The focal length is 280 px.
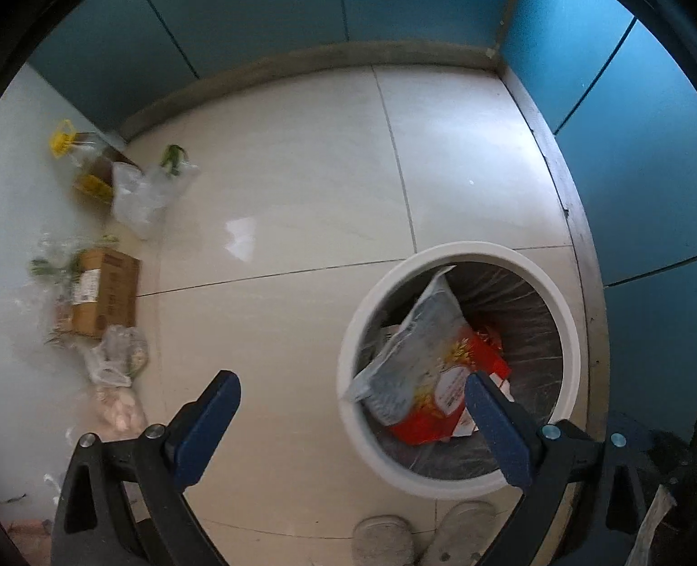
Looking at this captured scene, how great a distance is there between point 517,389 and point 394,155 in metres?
0.470

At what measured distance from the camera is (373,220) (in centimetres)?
48.8

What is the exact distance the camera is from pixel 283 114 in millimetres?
559

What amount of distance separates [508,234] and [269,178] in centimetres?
49.2

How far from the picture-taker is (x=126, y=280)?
1.527 ft

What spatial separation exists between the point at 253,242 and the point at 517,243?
51.1 centimetres

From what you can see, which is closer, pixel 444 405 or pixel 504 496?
pixel 444 405

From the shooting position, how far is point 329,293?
0.470m

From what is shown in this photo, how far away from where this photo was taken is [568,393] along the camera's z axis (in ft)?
0.613

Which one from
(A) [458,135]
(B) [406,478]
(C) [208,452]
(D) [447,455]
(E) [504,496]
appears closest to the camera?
(C) [208,452]

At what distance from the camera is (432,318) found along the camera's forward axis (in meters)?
0.250

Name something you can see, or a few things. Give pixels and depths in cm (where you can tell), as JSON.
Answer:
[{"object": "bin", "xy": [570, 329], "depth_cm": 19.8}, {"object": "oil bottle", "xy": [83, 161]}]

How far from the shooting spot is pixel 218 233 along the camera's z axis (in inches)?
20.16

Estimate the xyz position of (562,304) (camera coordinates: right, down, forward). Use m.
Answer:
(0.203, 0.020, 0.203)

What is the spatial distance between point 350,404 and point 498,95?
30.91 inches

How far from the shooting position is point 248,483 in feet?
1.355

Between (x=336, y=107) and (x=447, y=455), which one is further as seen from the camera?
(x=336, y=107)

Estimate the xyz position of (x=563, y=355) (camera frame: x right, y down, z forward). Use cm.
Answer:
(21.2, 7.0, 20.2)
